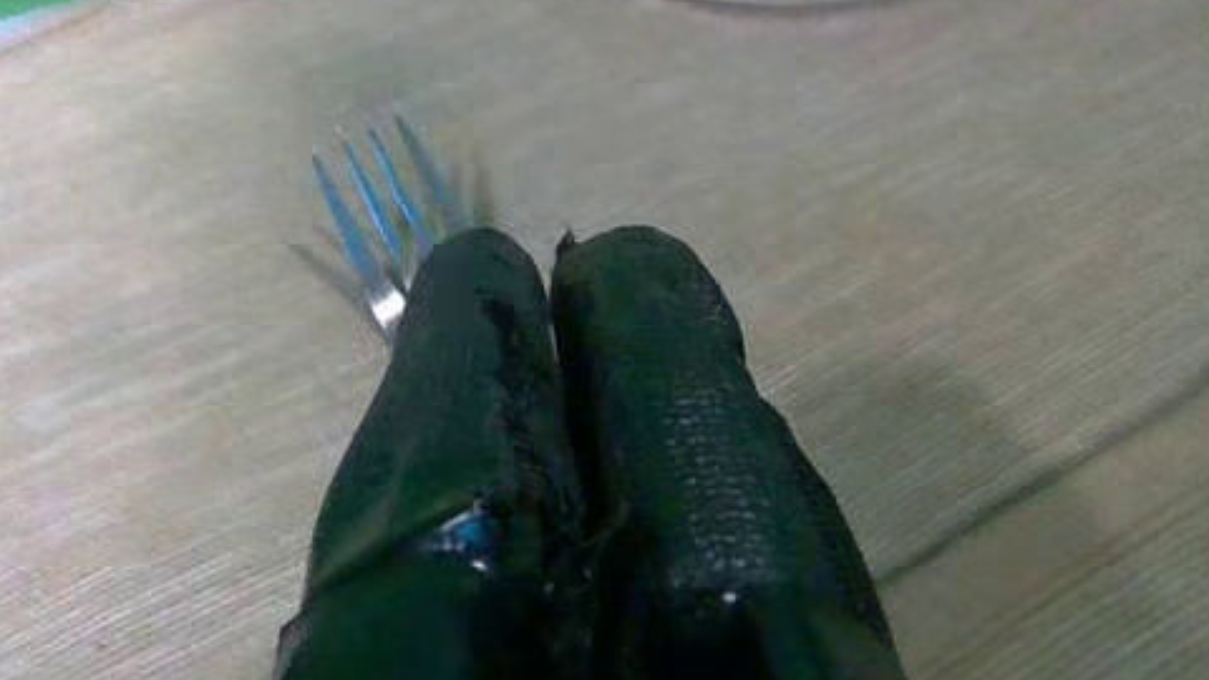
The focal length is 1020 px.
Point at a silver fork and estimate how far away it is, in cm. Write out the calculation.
Pixel: (409, 215)
Opposite edges: (344, 248), (455, 199)
Apparent size = sqrt((455 - 344)^2 + (248 - 199)^2) = 121 px
Actual size ≈ 2.7 cm
Distance from the camera = focal length * actual size / apparent size = 1020 * 2.7 / 121 = 22.8 cm
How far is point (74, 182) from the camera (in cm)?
24.6
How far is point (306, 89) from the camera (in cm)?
25.8
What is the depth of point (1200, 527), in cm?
15.8
